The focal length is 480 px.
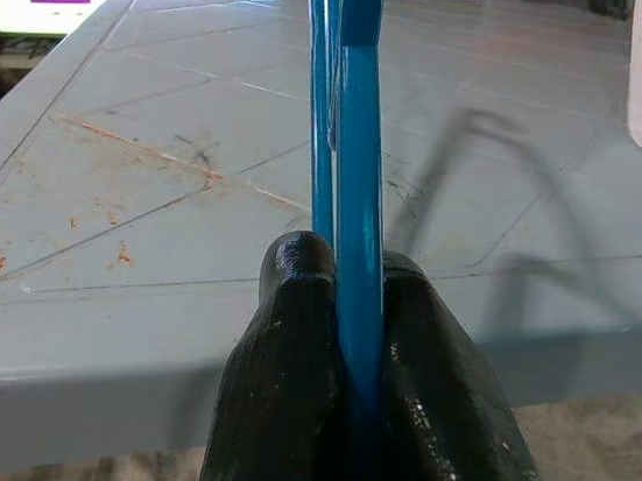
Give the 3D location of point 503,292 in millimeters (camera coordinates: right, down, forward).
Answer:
(65, 19, 170)

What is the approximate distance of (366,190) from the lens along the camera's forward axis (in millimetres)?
68

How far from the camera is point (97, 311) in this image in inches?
5.77

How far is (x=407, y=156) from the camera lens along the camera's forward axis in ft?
0.82

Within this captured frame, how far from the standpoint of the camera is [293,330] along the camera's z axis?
0.210ft

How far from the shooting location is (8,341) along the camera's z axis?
0.14 metres

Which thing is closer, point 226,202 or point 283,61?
point 226,202

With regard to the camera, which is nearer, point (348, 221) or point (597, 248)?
point (348, 221)

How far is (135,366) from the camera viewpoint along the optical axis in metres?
0.14

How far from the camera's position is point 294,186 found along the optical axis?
219 millimetres

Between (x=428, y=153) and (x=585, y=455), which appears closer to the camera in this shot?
(x=428, y=153)

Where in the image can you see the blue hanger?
(355, 185)

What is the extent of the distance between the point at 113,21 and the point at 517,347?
44.9 cm

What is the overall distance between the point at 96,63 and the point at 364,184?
339mm

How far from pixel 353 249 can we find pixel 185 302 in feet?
0.33

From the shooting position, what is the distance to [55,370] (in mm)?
134

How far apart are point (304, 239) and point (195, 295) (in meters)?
0.08

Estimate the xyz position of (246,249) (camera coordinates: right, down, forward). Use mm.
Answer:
(-28, 4, 179)
